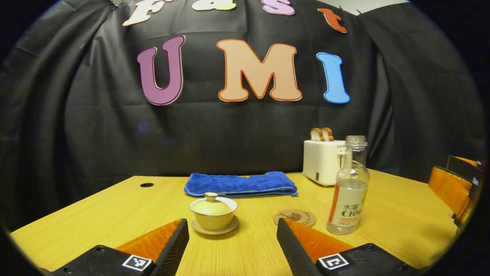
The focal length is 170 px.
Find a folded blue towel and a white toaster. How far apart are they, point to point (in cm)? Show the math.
Folded blue towel: pixel (241, 183), depth: about 46.8 cm
White toaster: pixel (321, 159), depth: about 47.1 cm
Difference in the image plane: about 26.0 cm
Depth difference = 47.1 - 46.8 = 0.3 cm
Straight-line distance = sqrt(difference in the image plane^2 + depth difference^2) = sqrt(26.0^2 + 0.3^2) = 26.0 cm
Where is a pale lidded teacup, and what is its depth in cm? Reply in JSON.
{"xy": [213, 212], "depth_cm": 25.0}
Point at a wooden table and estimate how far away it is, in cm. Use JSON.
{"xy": [115, 219], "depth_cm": 28.1}
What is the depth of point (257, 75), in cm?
59.9
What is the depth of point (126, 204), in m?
0.37
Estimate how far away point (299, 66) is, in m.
0.60
